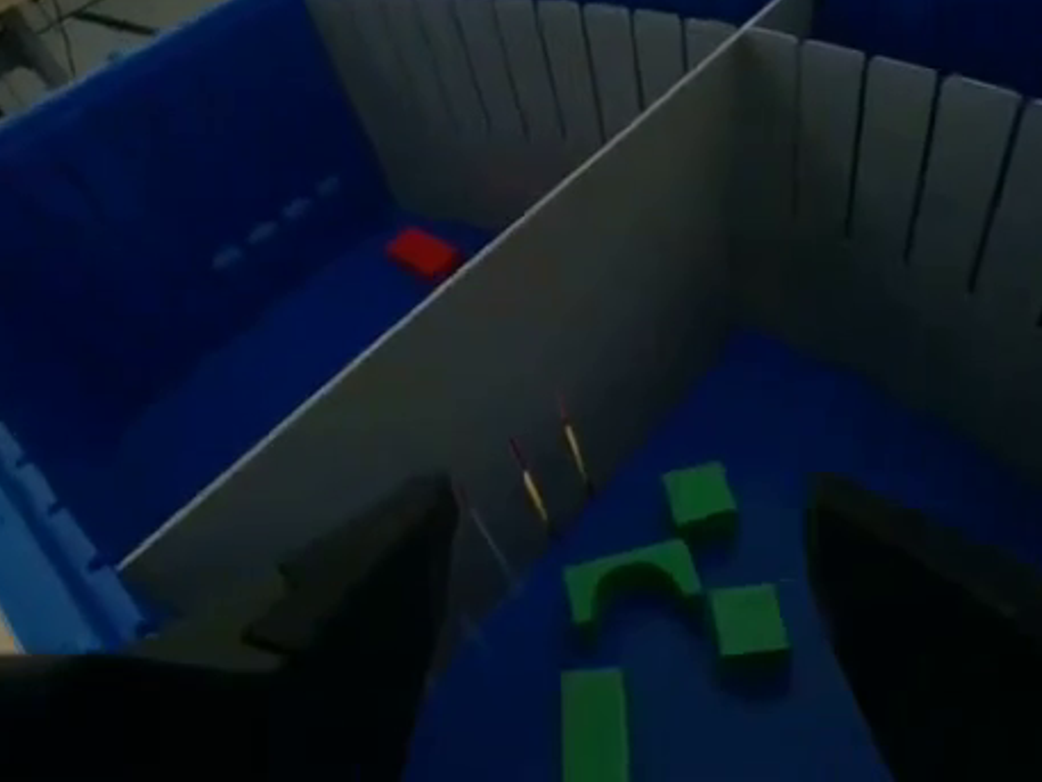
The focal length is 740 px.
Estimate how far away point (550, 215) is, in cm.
28.2
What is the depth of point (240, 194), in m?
0.512
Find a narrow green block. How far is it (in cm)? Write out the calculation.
Location: (593, 691)
Endpoints: (565, 726), (626, 724)
Span in pixels = √((626 − 565)² + (726 − 724)²) = 61 px
Actual span ≈ 2.7 cm
Distance = focal length × actual span / span in pixels = 740 × 2.7 / 61 = 32.8 cm
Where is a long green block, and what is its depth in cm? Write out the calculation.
Location: (648, 568)
Endpoints: (569, 600), (693, 570)
Span in pixels = √((693 − 569)² + (600 − 570)²) = 128 px
Actual span ≈ 6.0 cm
Distance = focal length × actual span / span in pixels = 740 × 6.0 / 128 = 34.7 cm
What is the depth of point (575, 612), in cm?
34.4
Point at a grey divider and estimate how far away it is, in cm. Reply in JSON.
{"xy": [578, 315], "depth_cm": 32.5}
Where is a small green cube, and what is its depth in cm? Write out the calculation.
Location: (751, 632)
Endpoints: (743, 588), (755, 660)
Span in pixels = √((755 − 743)² + (660 − 588)²) = 73 px
Actual span ≈ 3.1 cm
Distance = focal length × actual span / span in pixels = 740 × 3.1 / 73 = 31.4 cm
